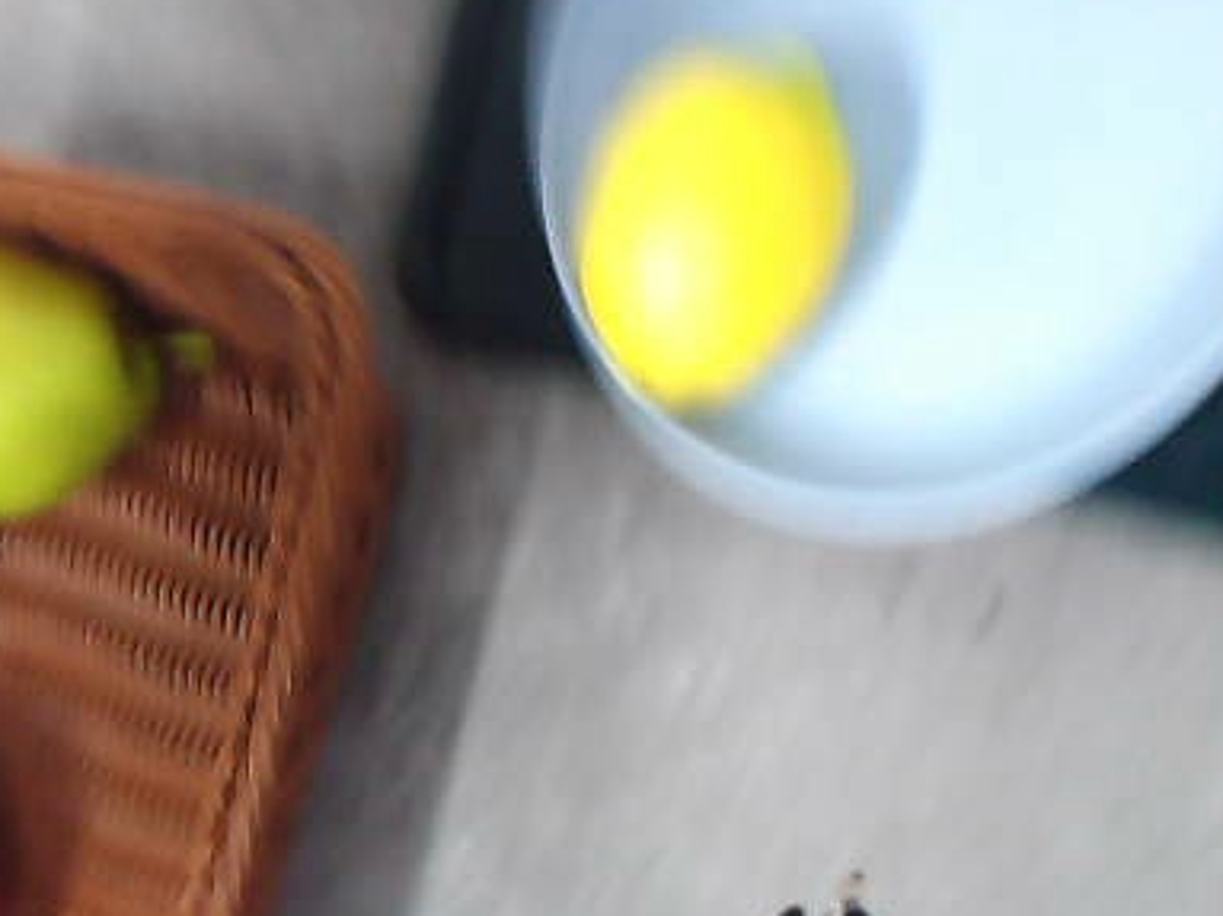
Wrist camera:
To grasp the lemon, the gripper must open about 62 mm.
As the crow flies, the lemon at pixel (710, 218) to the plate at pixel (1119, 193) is 92 mm.
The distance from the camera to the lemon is 313 mm.
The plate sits 325 mm from the camera.
